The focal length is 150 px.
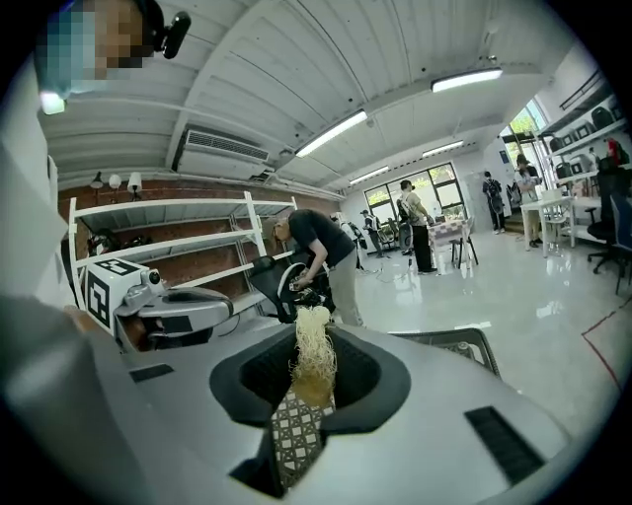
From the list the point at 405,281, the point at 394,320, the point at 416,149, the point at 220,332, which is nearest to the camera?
the point at 394,320

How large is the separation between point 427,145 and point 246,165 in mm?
4303

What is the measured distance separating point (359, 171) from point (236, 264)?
3844 millimetres

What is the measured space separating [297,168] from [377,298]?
10.485ft

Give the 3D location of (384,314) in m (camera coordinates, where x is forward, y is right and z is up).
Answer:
(1.635, 0.862, -0.790)

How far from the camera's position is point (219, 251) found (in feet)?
6.59

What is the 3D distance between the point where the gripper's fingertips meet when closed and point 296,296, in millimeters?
1192

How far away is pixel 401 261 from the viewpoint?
3419mm

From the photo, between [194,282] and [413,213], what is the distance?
3046mm

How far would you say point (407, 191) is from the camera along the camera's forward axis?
2.20 metres

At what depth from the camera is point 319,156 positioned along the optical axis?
9.710 ft

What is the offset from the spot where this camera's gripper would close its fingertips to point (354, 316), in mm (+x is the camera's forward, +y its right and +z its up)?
(1051, 341, -503)

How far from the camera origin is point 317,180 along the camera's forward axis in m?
4.21

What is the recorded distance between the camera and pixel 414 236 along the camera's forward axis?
2235 millimetres

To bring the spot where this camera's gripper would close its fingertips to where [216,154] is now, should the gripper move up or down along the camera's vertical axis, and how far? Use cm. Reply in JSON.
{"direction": "up", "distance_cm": 138.1}

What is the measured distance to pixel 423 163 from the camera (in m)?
3.99

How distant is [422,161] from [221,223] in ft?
19.91

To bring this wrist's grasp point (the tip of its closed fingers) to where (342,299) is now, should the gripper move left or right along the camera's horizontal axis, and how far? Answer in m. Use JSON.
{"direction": "right", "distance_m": 0.230}

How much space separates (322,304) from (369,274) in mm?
2280

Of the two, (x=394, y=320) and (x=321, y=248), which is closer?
(x=321, y=248)

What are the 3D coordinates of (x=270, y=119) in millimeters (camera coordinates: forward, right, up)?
(1649, -614, 1821)

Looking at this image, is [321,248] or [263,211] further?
[263,211]

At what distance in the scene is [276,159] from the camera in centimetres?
268.0

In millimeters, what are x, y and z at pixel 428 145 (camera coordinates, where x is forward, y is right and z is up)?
(2829, 2964, 2711)

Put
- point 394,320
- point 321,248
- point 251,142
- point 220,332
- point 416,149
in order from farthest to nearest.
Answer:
1. point 416,149
2. point 251,142
3. point 220,332
4. point 394,320
5. point 321,248

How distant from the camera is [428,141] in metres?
2.54
